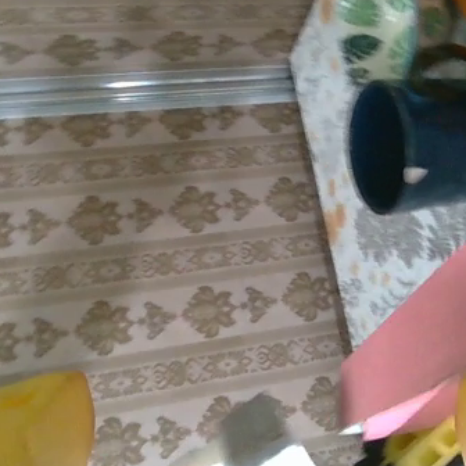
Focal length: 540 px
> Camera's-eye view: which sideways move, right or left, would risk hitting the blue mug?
right
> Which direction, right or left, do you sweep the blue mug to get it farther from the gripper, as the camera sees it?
right
